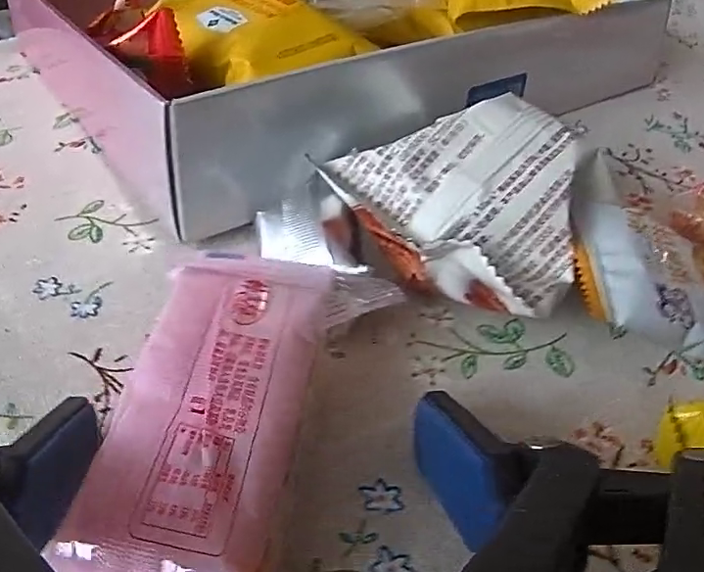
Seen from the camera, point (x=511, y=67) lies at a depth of 0.252 m.
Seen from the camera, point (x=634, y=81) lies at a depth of 0.315 m.
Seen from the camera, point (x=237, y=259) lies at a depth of 0.172 m.
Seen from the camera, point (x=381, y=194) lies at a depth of 0.190 m.
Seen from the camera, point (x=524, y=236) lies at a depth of 0.180 m.
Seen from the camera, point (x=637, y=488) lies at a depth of 0.092 m.
